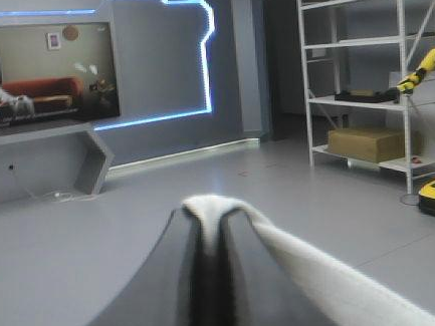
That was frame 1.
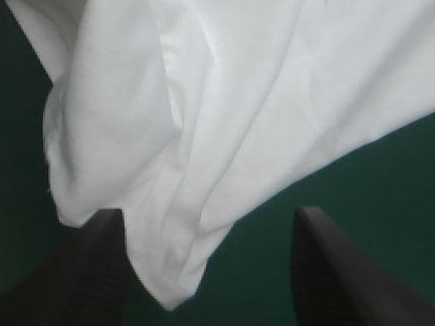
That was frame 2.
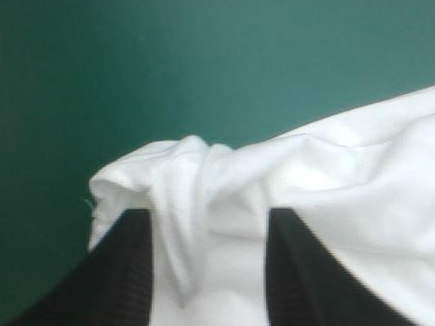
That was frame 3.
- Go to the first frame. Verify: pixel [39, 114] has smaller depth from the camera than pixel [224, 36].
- yes
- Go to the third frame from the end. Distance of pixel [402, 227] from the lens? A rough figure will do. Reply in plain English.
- The camera's distance to pixel [402, 227] comes out to 3.4 metres.
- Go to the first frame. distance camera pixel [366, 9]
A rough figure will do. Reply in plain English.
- Measured from the camera, pixel [366, 9] is 4.7 metres away.
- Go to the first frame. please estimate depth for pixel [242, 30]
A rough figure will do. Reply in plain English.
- From the lens, pixel [242, 30] is about 5.6 metres away.
